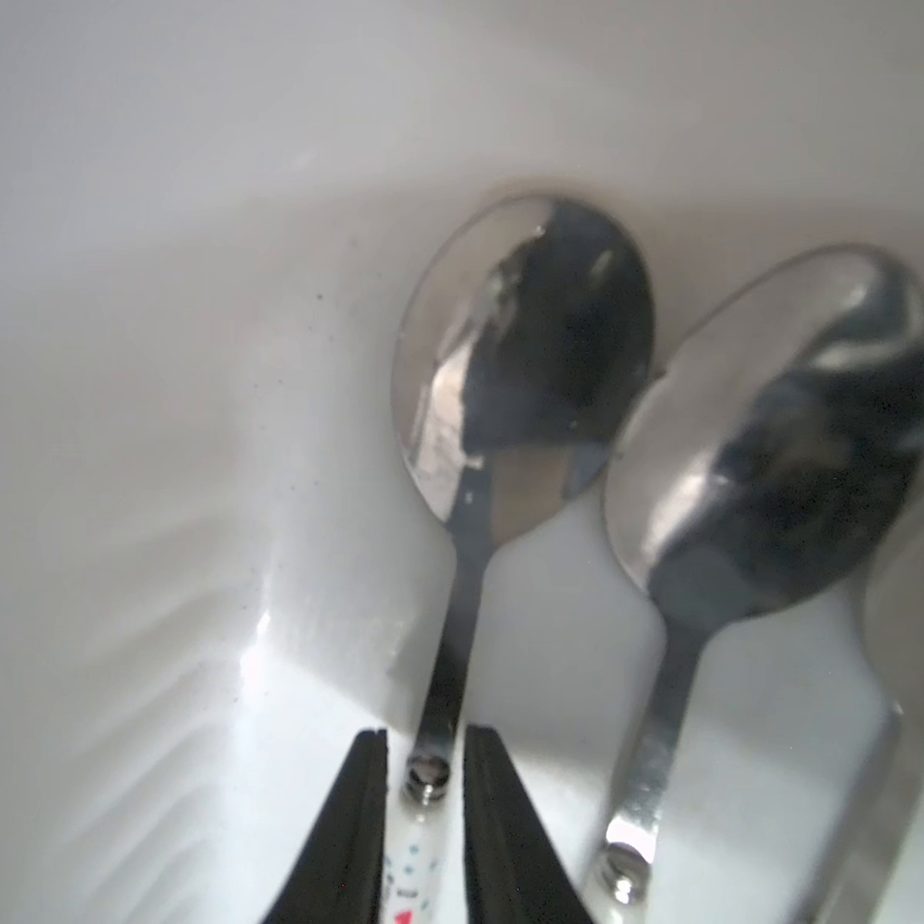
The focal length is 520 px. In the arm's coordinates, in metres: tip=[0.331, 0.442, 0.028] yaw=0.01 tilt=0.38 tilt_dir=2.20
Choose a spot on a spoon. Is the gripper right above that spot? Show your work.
Spoon: pixel (772, 440)
Spot straight below the gripper: (432, 742)
Gap right in the picture ≈ 0.051 m
Gap up in the picture ≈ 0.056 m
Picture right, in the arm's axes = (cos(yaw), sin(yaw)) = (cos(0.01), sin(0.01)) = (1.000, 0.010)
Picture up, in the arm's axes = (-sin(yaw), cos(yaw)) = (-0.010, 1.000)
Move = gap right × picture right + gap up × picture up = 0.051 × (1.000, 0.010) + 0.056 × (-0.010, 1.000) = (0.050, 0.057) m
New position = tip + move = (0.331, 0.442) + (0.050, 0.057) = (0.381, 0.499) m
Distance to move = √(0.050² + 0.057²) = 0.076 m
Lined up (within 0.02 m)? 0.076 ≥ 0.02, so no
